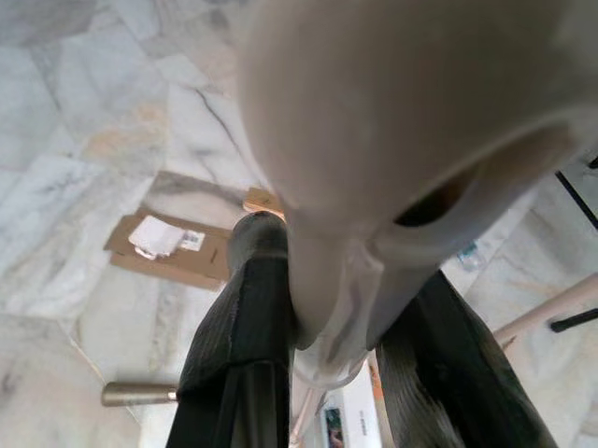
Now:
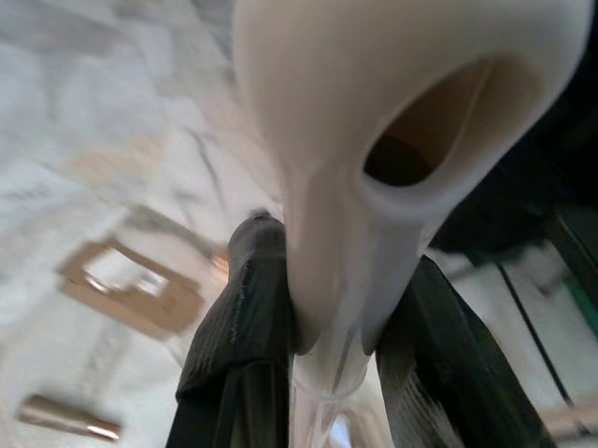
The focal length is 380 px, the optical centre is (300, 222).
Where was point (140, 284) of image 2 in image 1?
[182, 244]
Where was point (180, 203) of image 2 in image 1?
[199, 160]
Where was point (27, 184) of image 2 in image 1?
[55, 176]
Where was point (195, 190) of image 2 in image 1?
[210, 144]
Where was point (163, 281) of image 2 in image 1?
[202, 236]
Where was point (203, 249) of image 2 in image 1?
[231, 198]
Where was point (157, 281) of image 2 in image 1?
[197, 238]
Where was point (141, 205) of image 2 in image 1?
[162, 171]
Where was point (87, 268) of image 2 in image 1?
[132, 240]
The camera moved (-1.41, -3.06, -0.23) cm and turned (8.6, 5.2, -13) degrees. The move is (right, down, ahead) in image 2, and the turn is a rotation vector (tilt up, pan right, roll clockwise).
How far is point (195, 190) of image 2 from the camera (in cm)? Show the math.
Same point in image 1: (210, 144)
Lens distortion: small
Corrected for the turn = (210, 144) rotated by (-8.6, -5.2, 13) degrees = (189, 178)
Disparity in y = 178 - 190 = -12 px
Pixels from centre = 178 - 222 = -44 px
Depth = (focal length * move down - pixels from centre * move ahead) / disparity = (380 * (-3.06) - (-44) * (-0.23)) / (-12) = (-1162.8 - 10.12) / (-12) = -1172.92 / (-12) = 97.7 cm
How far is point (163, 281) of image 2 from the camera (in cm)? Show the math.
Same point in image 1: (202, 236)
Lens distortion: small
Corrected for the turn = (202, 236) rotated by (-8.6, -5.2, 13) degrees = (156, 267)
Disparity in y = 267 - 281 = -14 px
Pixels from centre = 267 - 222 = 45 px
Depth = (focal length * move down - pixels from centre * move ahead) / disparity = (380 * (-3.06) - 45 * (-0.23)) / (-14) = (-1162.8 - (-10.35)) / (-14) = -1152.45 / (-14) = 82.3 cm
